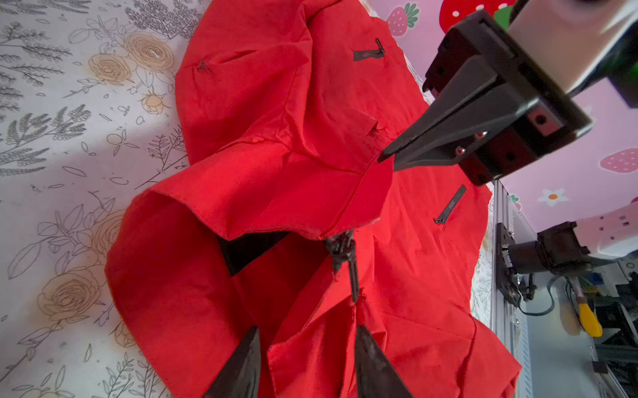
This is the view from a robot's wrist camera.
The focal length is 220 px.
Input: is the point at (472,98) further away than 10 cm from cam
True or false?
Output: true
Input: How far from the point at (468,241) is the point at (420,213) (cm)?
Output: Best guess: 13.8 cm.
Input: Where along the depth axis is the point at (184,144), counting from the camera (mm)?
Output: About 186 mm from the camera.
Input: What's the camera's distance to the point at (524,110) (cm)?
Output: Roughly 12.0 cm.
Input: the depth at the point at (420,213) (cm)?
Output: Around 35.6 cm.
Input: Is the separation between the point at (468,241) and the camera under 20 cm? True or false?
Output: false
